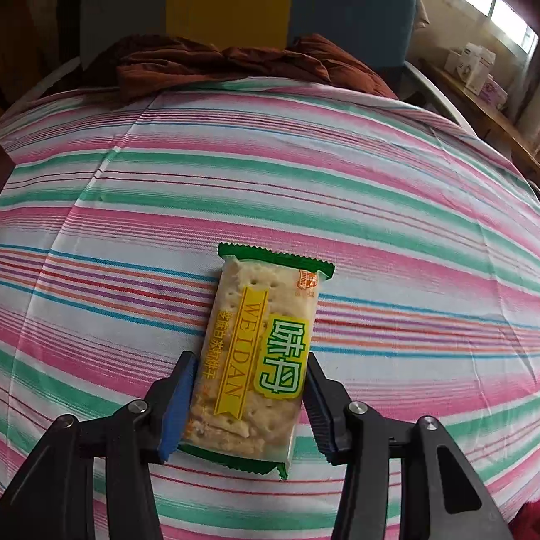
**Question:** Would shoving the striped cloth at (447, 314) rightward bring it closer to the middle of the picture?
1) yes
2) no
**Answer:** 2)

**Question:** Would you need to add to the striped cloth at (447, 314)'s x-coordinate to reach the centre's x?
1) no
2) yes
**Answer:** 1)

